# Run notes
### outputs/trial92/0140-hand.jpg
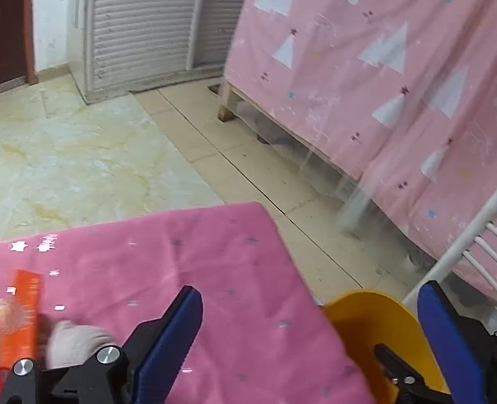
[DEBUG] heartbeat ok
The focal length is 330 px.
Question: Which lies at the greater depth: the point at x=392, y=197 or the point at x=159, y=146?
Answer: the point at x=159, y=146

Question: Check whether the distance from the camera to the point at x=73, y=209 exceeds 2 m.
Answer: nope

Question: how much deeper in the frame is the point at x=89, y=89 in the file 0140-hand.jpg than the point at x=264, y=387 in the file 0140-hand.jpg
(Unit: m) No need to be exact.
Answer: 1.5 m

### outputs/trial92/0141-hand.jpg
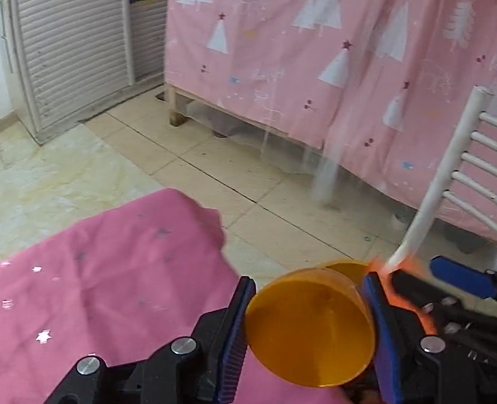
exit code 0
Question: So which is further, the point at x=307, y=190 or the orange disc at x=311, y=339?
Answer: the point at x=307, y=190

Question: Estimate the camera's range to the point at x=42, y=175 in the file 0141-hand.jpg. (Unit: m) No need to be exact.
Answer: 1.5 m

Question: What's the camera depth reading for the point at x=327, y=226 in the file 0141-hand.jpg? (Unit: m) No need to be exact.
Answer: 1.3 m

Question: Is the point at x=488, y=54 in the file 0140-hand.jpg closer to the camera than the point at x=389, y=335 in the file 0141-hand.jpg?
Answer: nope

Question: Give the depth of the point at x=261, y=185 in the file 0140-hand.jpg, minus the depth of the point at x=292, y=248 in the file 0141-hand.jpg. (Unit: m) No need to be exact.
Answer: 0.3 m

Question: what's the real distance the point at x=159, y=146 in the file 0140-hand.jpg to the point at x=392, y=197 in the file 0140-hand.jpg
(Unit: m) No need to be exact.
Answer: 1.1 m

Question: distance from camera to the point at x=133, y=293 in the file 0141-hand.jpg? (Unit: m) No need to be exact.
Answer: 0.2 m

